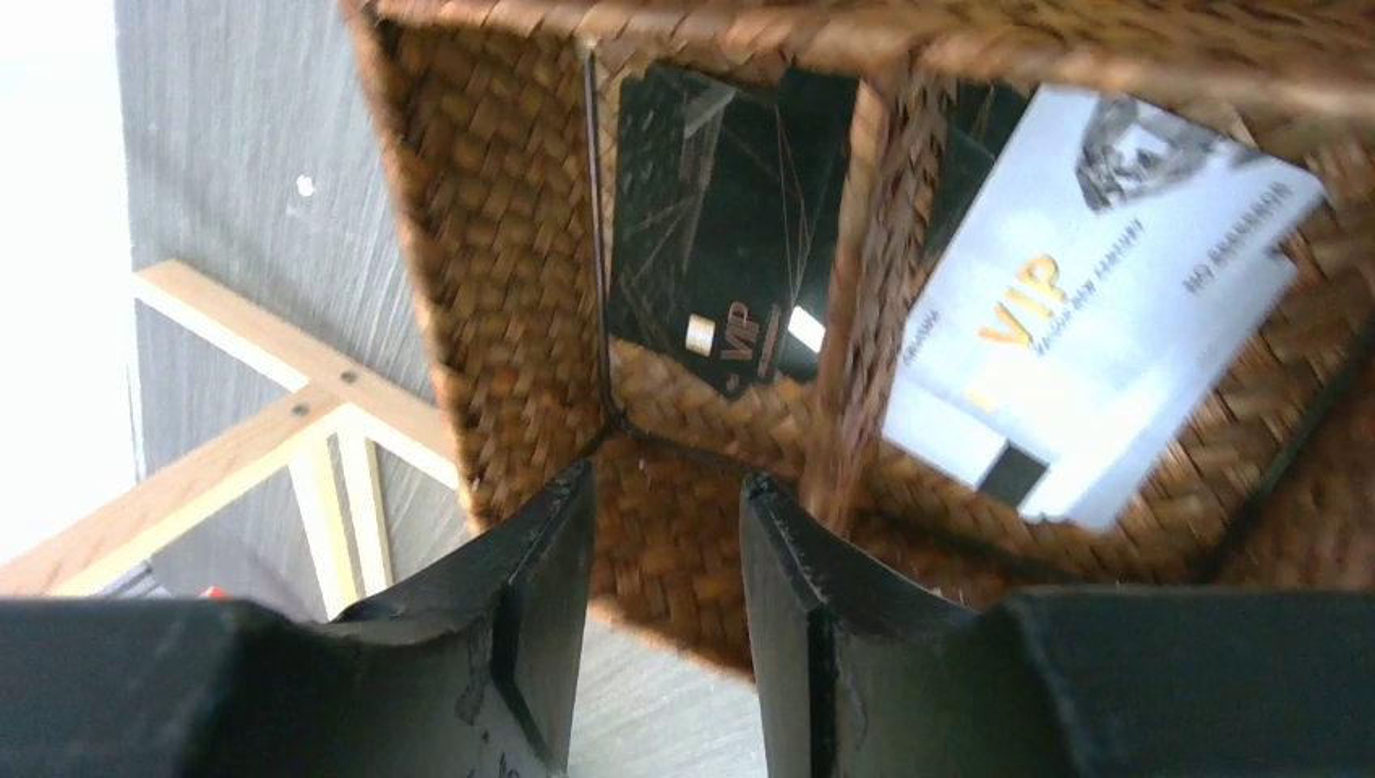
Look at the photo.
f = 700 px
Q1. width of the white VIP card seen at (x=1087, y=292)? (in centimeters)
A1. ~6.9 cm

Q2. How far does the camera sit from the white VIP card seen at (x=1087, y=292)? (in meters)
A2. ~0.164 m

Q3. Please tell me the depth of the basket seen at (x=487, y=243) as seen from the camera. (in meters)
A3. ~0.177 m

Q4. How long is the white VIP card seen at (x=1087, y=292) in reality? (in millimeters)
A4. ~107 mm

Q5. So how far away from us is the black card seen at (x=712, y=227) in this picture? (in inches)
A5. ~7.9 in

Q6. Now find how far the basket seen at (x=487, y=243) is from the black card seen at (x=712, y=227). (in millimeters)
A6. ~64 mm

